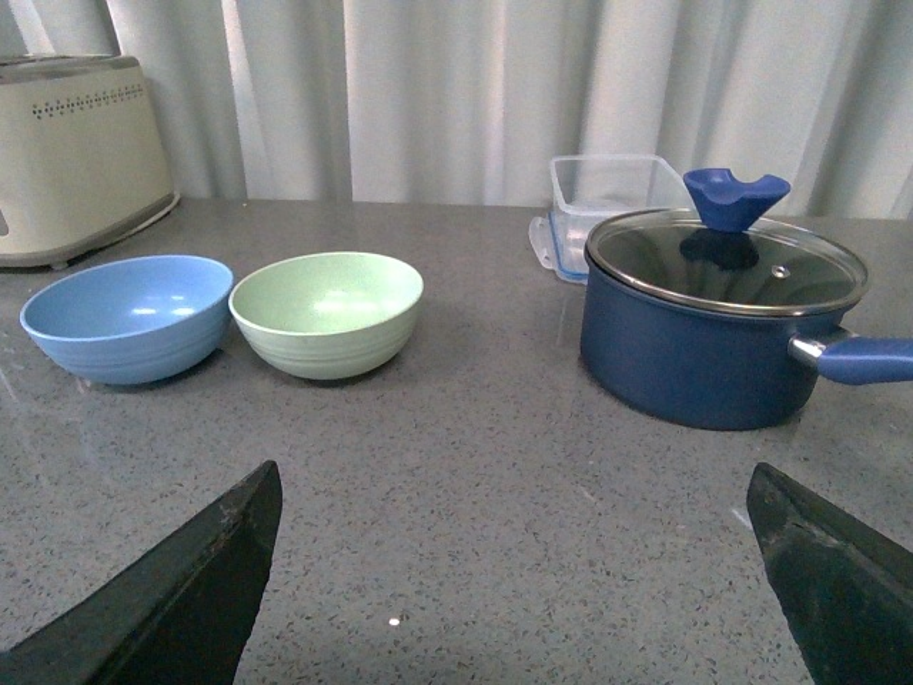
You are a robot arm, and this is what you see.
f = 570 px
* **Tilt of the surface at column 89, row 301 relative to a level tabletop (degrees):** 61
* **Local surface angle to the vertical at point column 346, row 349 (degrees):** 12
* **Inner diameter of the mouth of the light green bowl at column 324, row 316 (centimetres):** 12.7
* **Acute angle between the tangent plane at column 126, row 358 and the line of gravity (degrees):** 16
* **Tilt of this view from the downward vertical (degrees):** 60
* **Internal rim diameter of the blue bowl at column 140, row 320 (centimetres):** 12.5
